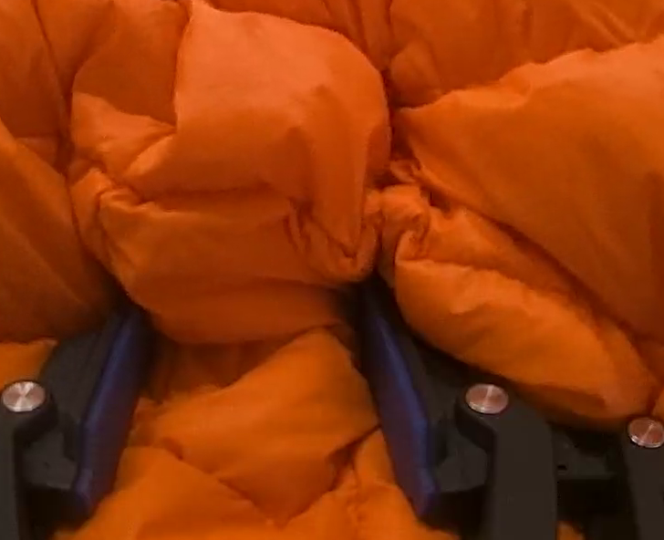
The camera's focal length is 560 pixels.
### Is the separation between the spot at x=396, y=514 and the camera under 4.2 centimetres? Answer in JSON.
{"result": false}

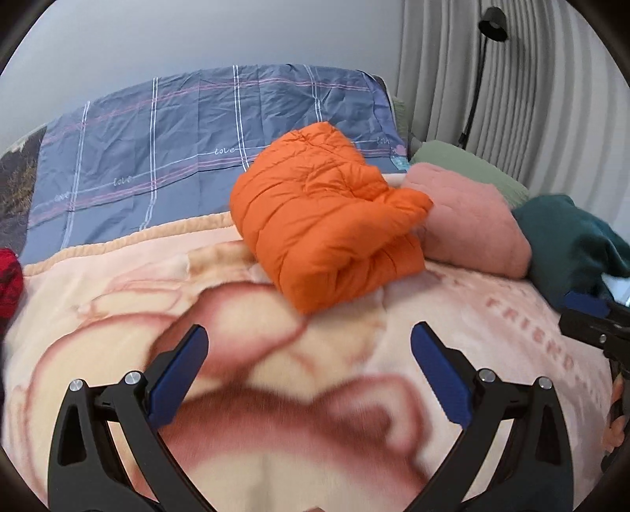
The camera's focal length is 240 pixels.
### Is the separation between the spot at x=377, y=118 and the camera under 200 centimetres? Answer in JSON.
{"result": true}

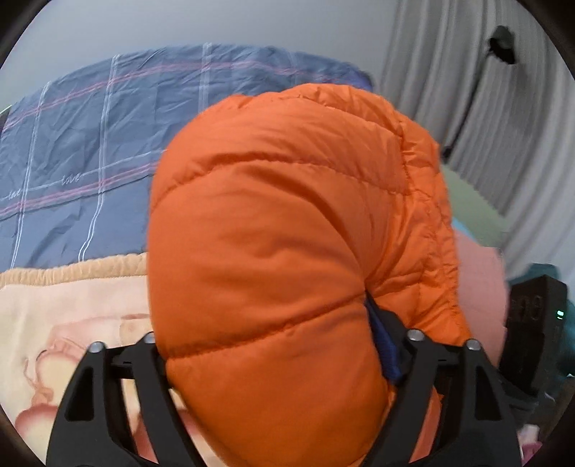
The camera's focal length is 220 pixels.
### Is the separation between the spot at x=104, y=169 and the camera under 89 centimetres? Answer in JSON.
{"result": true}

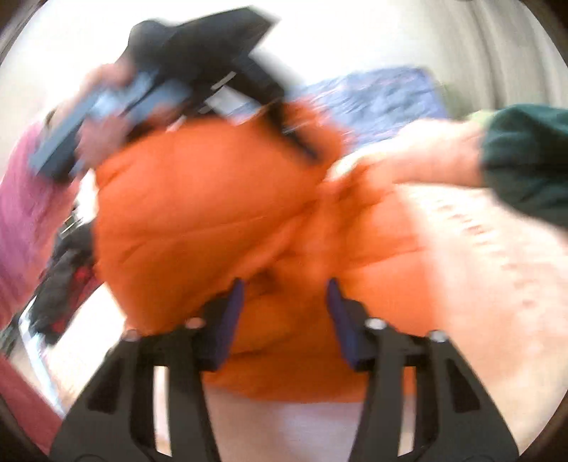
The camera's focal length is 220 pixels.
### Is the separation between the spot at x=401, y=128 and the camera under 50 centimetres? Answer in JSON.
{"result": false}

